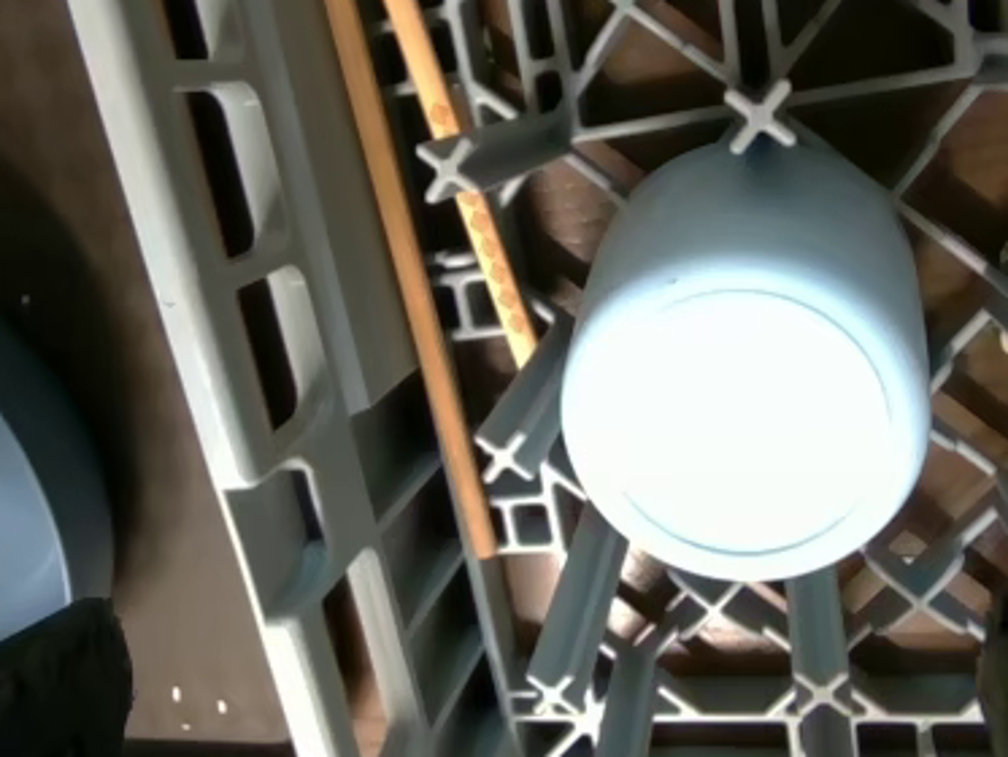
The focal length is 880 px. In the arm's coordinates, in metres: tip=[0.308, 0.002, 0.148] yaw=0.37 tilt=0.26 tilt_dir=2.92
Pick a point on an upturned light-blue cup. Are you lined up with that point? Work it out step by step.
Upturned light-blue cup: at (744, 355)
Where the gripper would land: (603, 476)
Gap right in the picture ~ 0.021 m
Gap up in the picture ~ 0.023 m
Picture right, in the arm's axes = (cos(yaw), sin(yaw)) = (cos(0.37), sin(0.37)) = (0.932, 0.362)
Picture up, in the arm's axes = (-sin(yaw), cos(yaw)) = (-0.362, 0.932)
Move = gap right * picture right + gap up * picture up = 0.021 * (0.932, 0.362) + 0.023 * (-0.362, 0.932) = (0.011, 0.029) m
Goal = tip + move = (0.308, 0.002) + (0.011, 0.029) = (0.319, 0.031) m
Length of the move = sqrt(0.011**2 + 0.029**2) = 0.031 m
Lined up (within 0.02 m)? 0.031 >= 0.02, so no
